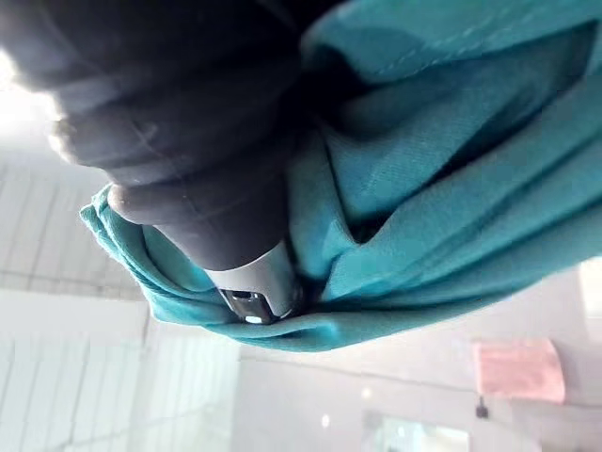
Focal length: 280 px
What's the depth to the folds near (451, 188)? The depth is 2.3 inches.
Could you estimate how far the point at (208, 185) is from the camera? Around 2.4 inches.
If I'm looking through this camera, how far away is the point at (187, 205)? Around 2.4 inches.
